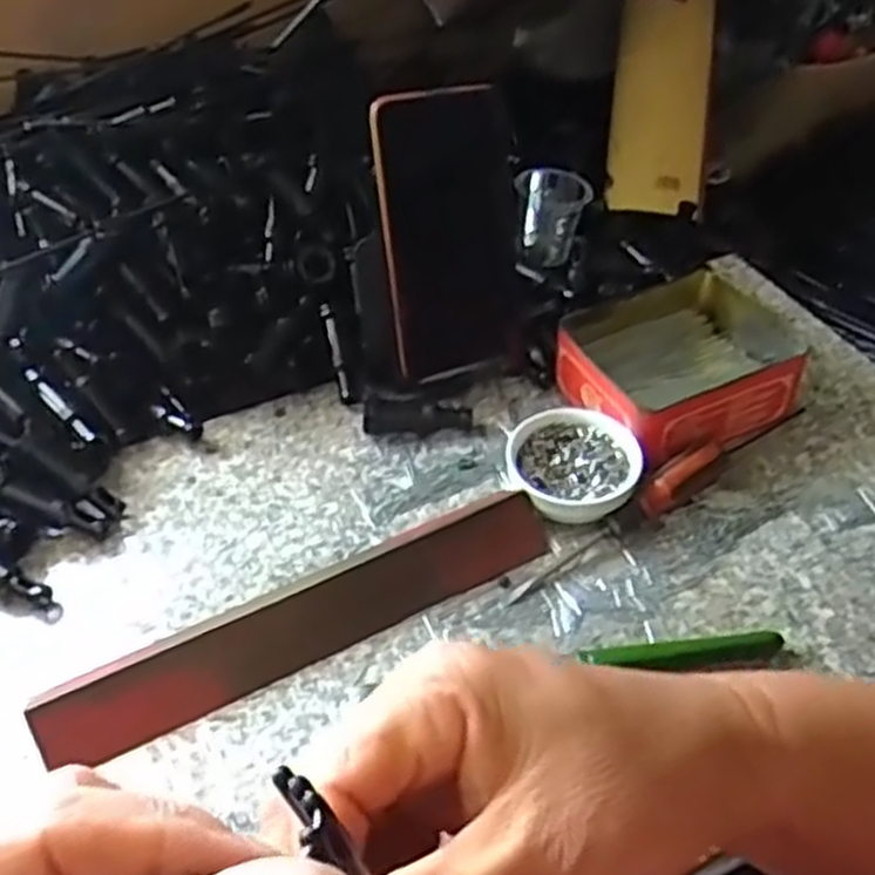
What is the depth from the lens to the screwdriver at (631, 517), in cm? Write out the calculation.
Edge pixels: (507, 602), (722, 449)
Actual size across the line of sight ~ 14.0 cm
Size in pixels = sqrt((722 - 507)**2 + (602 - 449)**2) = 264 px
Focal length ~ 910 px
Depth = focal length * actual size / size in pixels = 910 * 14.0 / 264 = 48.3 cm
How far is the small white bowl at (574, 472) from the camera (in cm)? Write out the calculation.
Edge pixels: (505, 465), (644, 465)
Actual size across the line of sight ~ 7.8 cm
Size in pixels = 644 - 505 = 139 px
Depth = focal length * actual size / size in pixels = 910 * 7.8 / 139 = 51.1 cm
